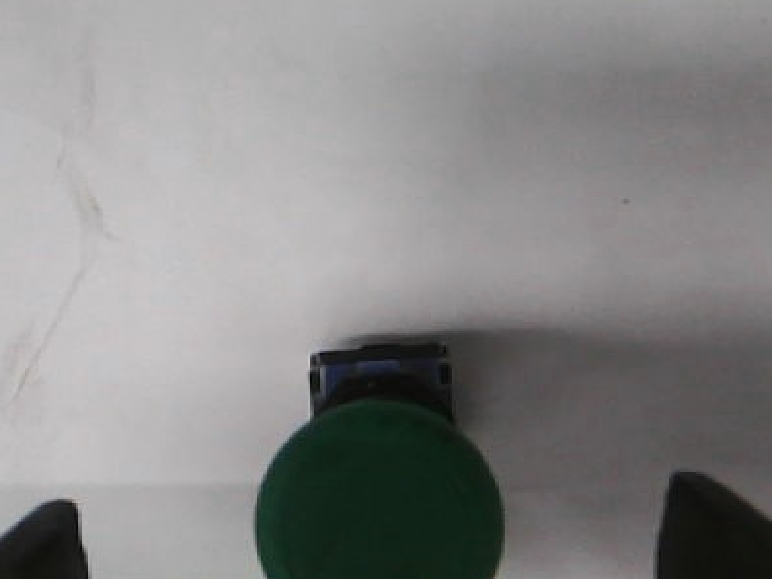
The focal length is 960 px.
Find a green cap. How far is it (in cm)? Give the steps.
Position in the image: (381, 519)
Edge pixels: (256, 522), (503, 522)
Apparent size = 503 - 256 = 247 px
Actual size ~ 3.8 cm
Distance from the camera = focal length * actual size / apparent size = 960 * 3.8 / 247 = 14.8 cm
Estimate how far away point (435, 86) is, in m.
0.219
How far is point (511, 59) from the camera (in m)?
0.218
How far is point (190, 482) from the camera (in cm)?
22.8
